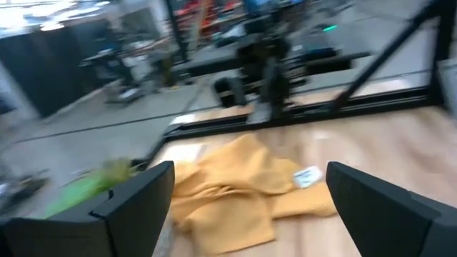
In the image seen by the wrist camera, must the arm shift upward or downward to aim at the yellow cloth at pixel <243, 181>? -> Down.
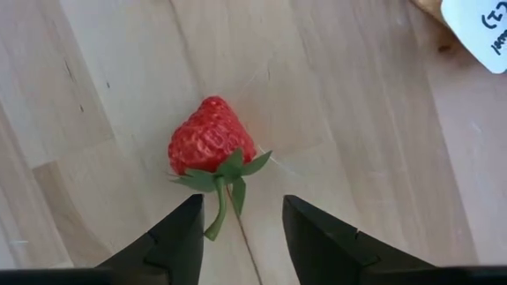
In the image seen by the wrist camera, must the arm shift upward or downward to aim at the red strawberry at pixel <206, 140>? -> Up.
